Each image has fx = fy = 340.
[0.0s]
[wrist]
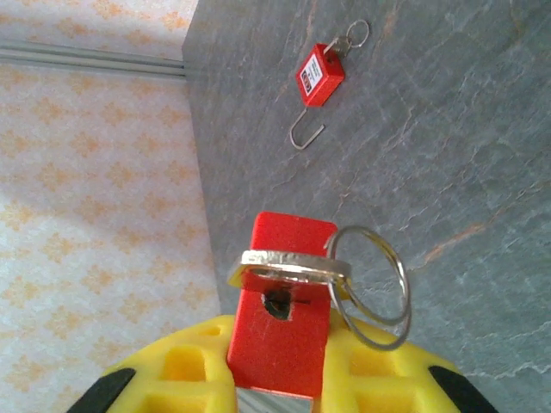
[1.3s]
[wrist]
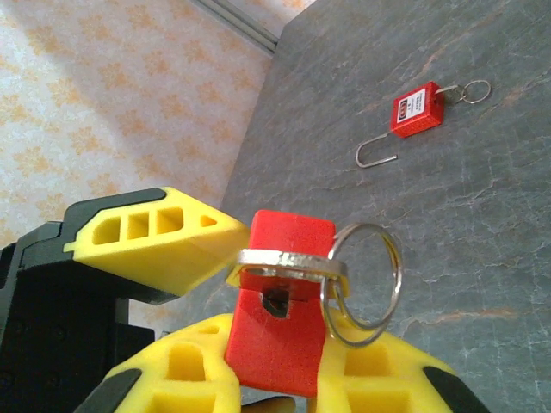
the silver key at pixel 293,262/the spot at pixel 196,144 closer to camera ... The silver key at pixel 293,262
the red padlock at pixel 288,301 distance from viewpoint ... 7 centimeters
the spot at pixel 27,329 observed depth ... 11 centimeters
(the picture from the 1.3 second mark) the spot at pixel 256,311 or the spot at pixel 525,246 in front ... The spot at pixel 256,311
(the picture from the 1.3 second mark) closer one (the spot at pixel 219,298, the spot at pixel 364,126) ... The spot at pixel 364,126
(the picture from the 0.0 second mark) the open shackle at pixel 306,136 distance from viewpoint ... 37 centimeters
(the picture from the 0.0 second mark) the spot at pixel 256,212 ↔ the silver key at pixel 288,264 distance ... 44 centimeters
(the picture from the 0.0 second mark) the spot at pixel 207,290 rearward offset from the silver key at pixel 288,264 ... 70 centimeters
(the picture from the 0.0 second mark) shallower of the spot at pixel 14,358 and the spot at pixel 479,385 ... The spot at pixel 479,385
